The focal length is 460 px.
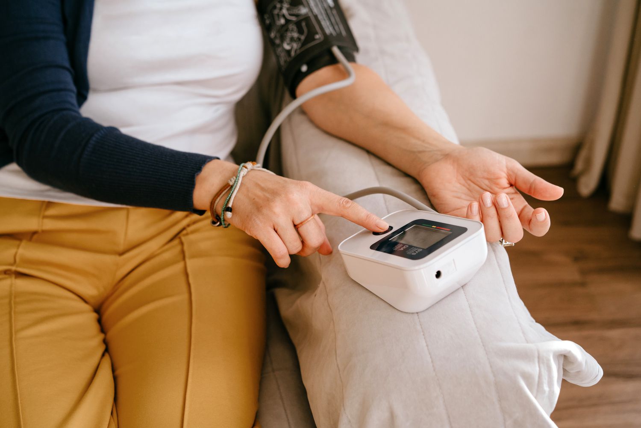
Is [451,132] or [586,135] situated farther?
[586,135]

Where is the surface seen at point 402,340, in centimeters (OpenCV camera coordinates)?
(9, 13, 49)

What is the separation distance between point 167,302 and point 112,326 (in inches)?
3.9

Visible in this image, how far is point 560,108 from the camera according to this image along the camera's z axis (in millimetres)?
1623

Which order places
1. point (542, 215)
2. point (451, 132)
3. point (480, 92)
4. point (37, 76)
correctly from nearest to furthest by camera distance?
point (542, 215)
point (37, 76)
point (451, 132)
point (480, 92)

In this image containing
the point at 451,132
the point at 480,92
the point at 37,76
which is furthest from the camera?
the point at 480,92

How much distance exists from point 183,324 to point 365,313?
0.91 feet

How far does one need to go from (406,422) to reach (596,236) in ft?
4.09

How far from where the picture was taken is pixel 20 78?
2.23ft

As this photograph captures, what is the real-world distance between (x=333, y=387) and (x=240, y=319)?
211 millimetres

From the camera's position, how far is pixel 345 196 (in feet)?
2.12

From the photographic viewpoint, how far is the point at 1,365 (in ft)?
1.90

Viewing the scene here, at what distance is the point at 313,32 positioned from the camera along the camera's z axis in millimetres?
833

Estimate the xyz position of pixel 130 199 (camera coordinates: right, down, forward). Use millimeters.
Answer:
(-282, -22, 690)

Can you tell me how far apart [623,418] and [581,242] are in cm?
57

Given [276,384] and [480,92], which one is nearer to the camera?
[276,384]

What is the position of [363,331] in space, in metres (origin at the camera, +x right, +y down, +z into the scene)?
(0.05, 0.13, 0.51)

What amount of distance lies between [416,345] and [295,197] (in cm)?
23

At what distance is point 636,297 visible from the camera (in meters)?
1.23

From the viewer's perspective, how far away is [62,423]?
1.80 ft

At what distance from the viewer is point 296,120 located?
90 cm

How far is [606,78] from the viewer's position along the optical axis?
4.72 ft

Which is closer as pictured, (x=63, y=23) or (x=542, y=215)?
(x=542, y=215)
